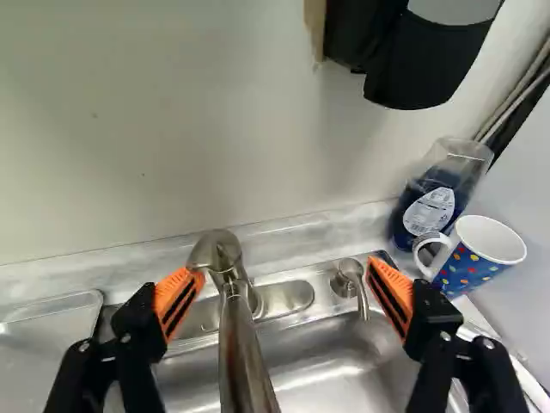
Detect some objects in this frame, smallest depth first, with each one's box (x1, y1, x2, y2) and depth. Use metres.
silver faucet: [186, 230, 280, 413], 0.132 m
black wall dispenser: [324, 0, 504, 110], 0.151 m
polka dot mug: [412, 215, 527, 299], 0.288 m
blue soap bottle: [389, 138, 493, 251], 0.303 m
silver faucet: [330, 258, 370, 321], 0.375 m
stainless steel sink: [153, 261, 419, 413], 0.448 m

